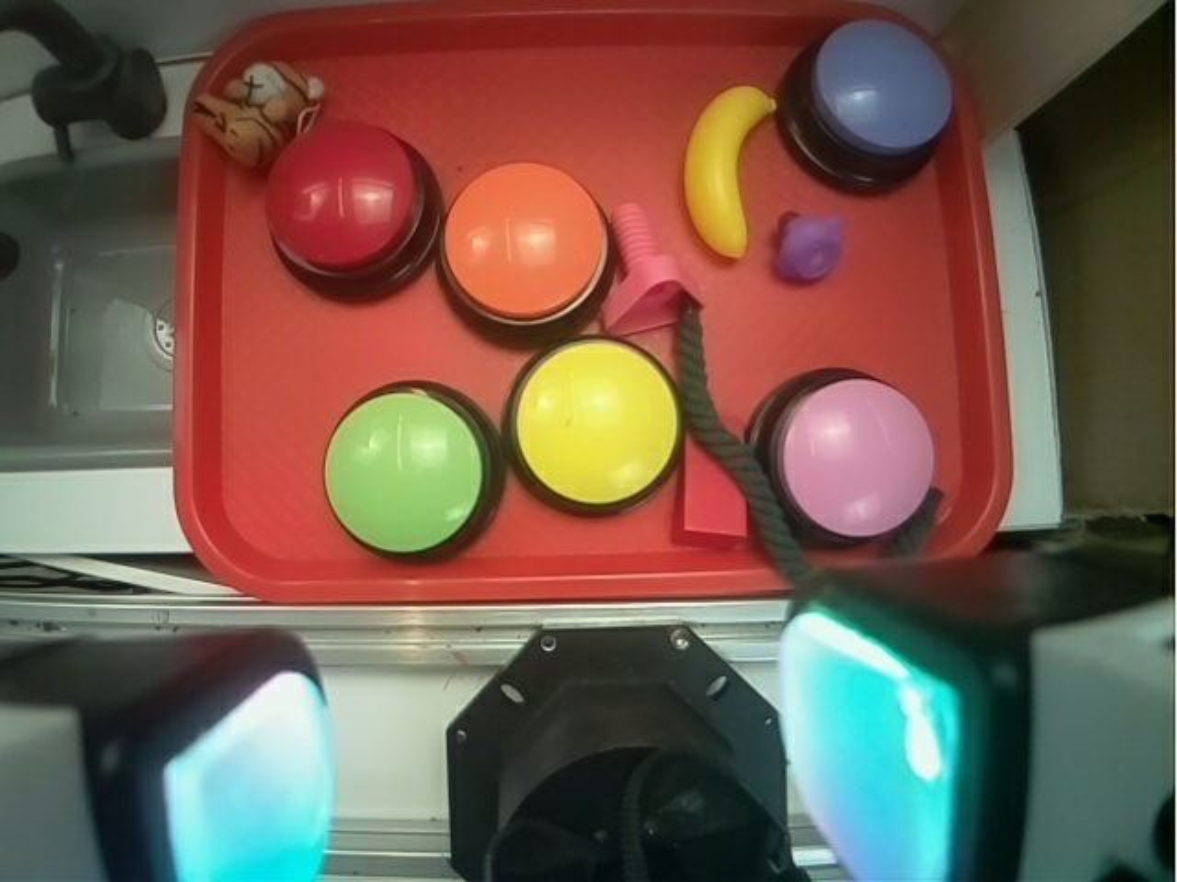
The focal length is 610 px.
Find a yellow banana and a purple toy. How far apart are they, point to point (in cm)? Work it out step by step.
Yellow banana: pixel (721, 166), depth ≈ 28.5 cm
Purple toy: pixel (808, 245), depth ≈ 28.0 cm
Gap in the image plane ≈ 5.6 cm
Depth gap = 28.5 − 28.0 = 0.5 cm
Distance = √(gap in the image plane² + depth gap²) = √(5.6² + 0.5²) = 5.6 cm
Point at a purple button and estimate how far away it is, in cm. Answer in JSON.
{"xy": [868, 94], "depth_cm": 27.4}
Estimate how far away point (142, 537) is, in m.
0.30
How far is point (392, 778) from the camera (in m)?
0.29
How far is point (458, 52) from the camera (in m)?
0.31
